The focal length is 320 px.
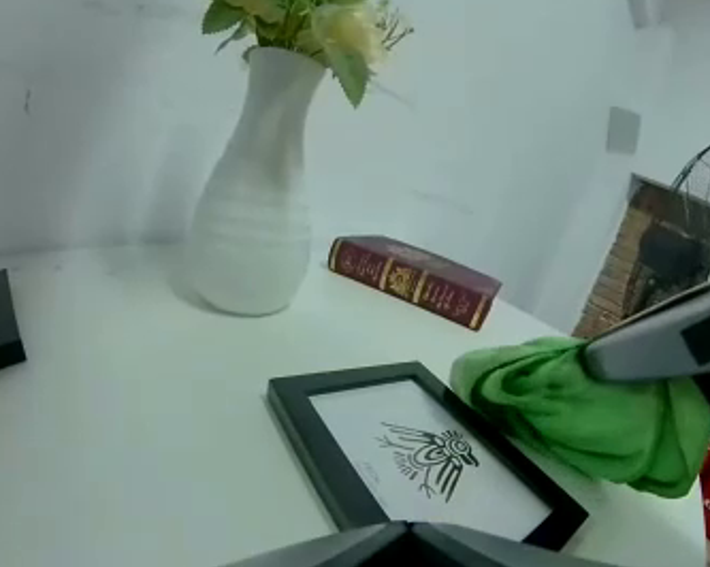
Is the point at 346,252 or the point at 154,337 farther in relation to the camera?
the point at 346,252

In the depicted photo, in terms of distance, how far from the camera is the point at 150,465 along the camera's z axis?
11.5 centimetres

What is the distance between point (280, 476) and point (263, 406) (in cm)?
5.0

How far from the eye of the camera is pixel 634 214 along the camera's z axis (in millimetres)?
1376

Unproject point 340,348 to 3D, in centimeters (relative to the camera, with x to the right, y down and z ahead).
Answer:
(-1.2, 5.1, 25.2)

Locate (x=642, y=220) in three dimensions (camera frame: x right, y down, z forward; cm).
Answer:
(148.1, -43.1, 135.6)

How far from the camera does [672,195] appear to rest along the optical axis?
1234 mm

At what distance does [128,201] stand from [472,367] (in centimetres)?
42.5

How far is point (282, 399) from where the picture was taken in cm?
15.9

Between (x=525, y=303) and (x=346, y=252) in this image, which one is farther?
(x=525, y=303)

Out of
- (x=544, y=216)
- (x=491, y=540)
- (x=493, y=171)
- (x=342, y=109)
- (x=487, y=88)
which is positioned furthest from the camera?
(x=544, y=216)

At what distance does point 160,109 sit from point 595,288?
76.37 inches

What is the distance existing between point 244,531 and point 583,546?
6.60 inches

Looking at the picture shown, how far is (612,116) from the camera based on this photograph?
4.103 ft

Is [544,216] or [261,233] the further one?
[544,216]

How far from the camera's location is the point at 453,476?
0.435 feet

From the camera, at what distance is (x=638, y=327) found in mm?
127

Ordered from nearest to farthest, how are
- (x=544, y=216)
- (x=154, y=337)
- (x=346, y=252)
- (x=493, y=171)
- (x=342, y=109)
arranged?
1. (x=154, y=337)
2. (x=346, y=252)
3. (x=342, y=109)
4. (x=493, y=171)
5. (x=544, y=216)

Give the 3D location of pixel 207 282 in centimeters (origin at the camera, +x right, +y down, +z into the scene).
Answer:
(-11.6, -0.4, 25.2)

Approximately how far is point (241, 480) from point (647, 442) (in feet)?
0.692

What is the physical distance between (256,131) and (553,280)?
5.327 feet

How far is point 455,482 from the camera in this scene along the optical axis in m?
0.128

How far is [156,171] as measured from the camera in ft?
1.257
